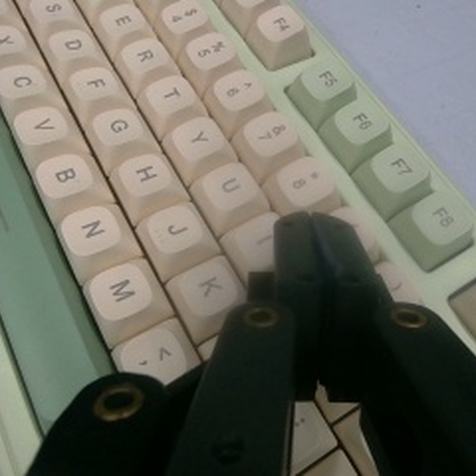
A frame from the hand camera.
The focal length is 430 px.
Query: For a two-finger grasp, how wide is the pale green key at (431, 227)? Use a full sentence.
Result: A gripper closing on the pale green key at (431, 227) needs an opening of about 1.9 cm.
